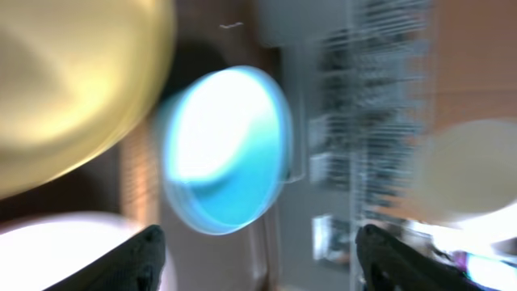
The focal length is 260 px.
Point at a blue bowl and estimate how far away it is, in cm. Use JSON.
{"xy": [224, 129], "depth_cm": 24.0}
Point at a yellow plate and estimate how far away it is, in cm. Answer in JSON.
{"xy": [86, 48], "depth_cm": 15.1}
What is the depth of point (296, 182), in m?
0.307
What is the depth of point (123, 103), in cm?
16.1
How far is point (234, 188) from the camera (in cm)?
23.3
